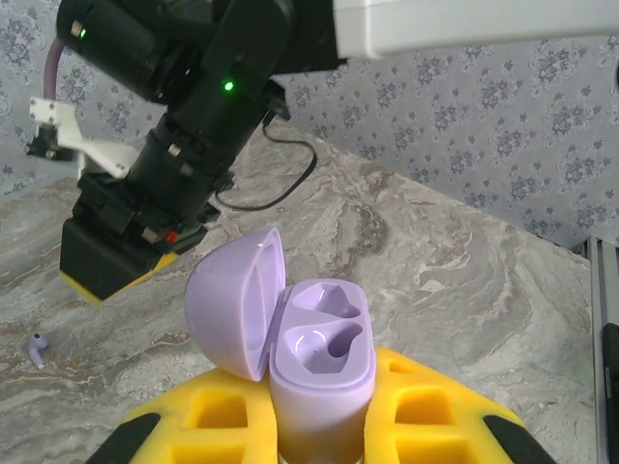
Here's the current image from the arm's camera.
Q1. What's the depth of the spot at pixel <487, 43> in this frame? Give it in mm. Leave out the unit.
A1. 200

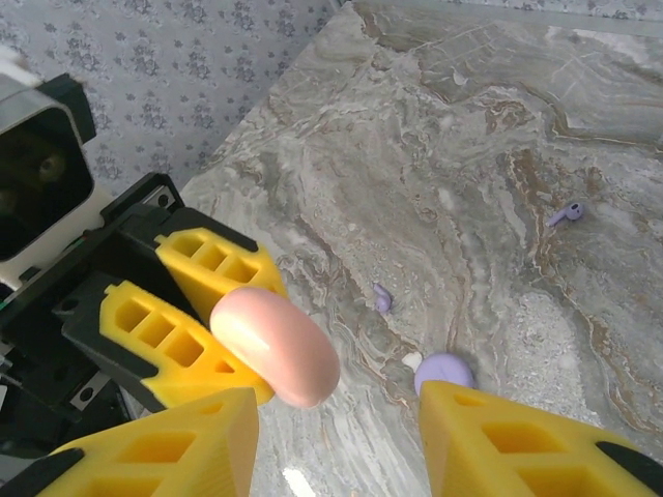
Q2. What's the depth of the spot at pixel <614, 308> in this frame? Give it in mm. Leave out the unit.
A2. 320

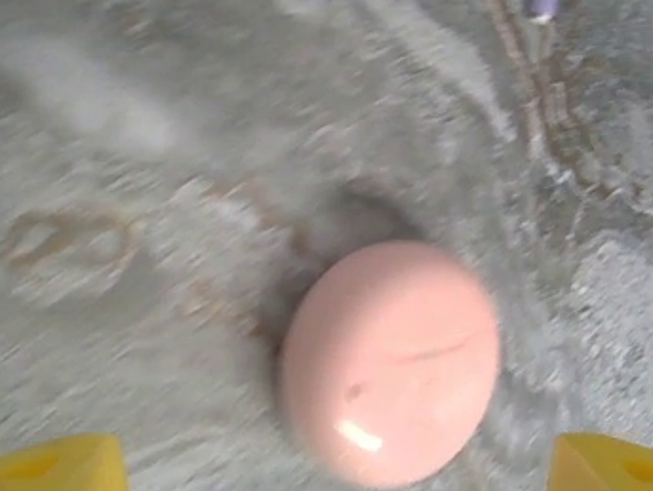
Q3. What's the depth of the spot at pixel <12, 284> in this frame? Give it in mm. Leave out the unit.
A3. 121

